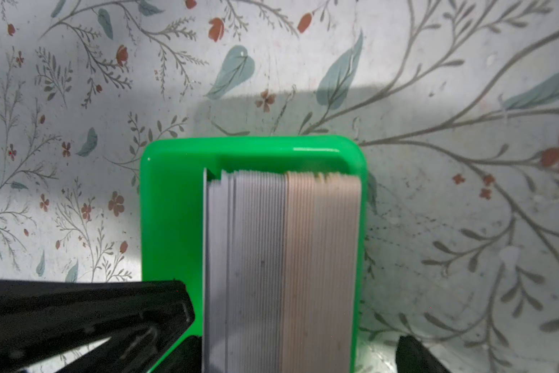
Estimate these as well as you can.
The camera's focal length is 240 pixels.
Question: Tell me how the hand must move, in its own frame, to be at the green tray @ x=170, y=209. Measure in cm. A rough figure will do.
Answer: left: 6, up: 4, forward: 4

Question: What's the distance between the gripper's fingertips and the credit cards @ x=282, y=280 (cm)? A rough figure will do. Number only.
Answer: 4

